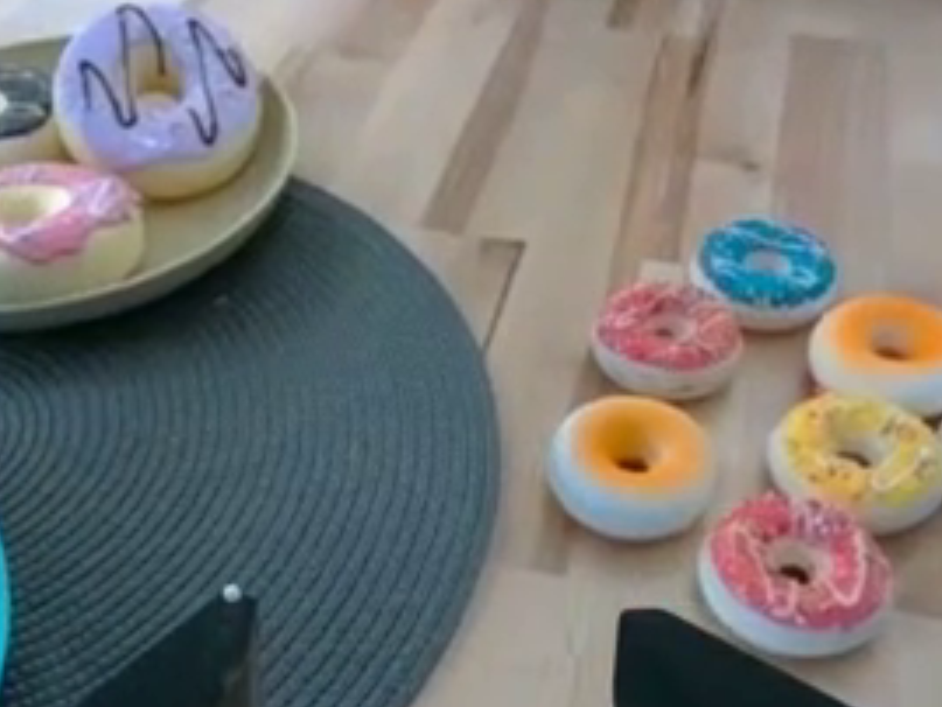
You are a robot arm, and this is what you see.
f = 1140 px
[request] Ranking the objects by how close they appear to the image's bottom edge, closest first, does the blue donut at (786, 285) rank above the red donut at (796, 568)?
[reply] no
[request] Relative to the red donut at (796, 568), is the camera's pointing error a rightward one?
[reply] no
